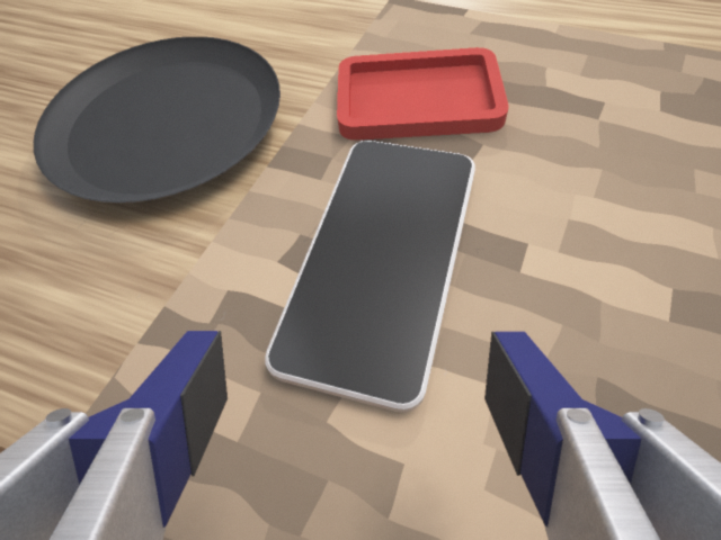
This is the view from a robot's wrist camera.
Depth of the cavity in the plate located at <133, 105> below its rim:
0.4 inches
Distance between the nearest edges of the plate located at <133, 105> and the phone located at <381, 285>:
2.1 inches
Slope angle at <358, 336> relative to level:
0 deg
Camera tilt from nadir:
33 deg
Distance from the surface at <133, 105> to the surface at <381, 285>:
9.4 inches
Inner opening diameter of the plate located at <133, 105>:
6.4 inches
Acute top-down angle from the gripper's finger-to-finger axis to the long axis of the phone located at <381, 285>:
74 deg
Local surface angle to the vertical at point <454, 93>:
90 deg
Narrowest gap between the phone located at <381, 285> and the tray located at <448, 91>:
0.3 inches
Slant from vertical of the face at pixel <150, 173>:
90 deg
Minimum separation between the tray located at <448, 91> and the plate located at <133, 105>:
1.5 inches
